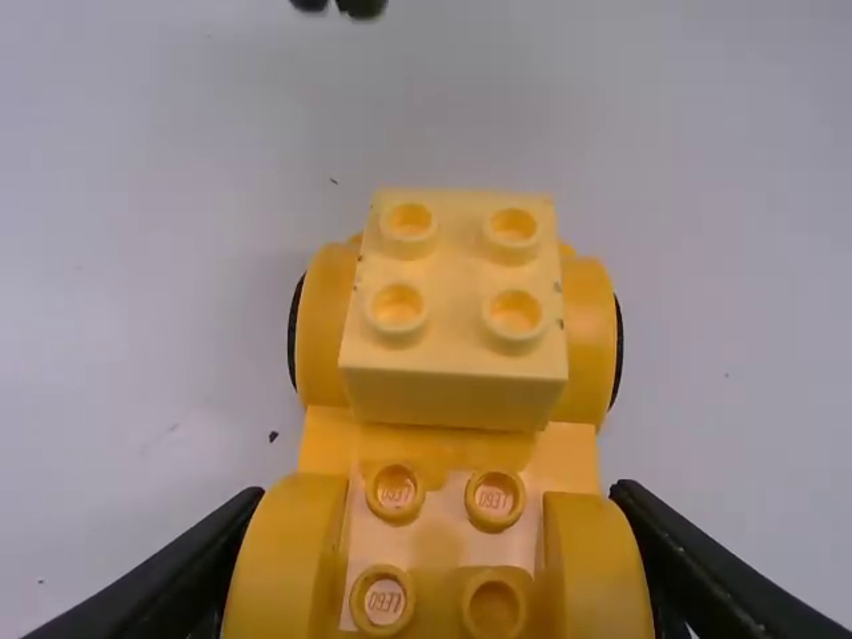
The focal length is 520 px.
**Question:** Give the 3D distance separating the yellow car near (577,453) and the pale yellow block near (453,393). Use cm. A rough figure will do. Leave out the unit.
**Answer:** 3

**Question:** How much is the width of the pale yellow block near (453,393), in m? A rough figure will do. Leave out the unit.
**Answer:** 0.03

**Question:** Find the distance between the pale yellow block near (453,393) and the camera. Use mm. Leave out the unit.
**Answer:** 77

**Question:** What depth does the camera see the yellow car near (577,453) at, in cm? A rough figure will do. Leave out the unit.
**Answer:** 9

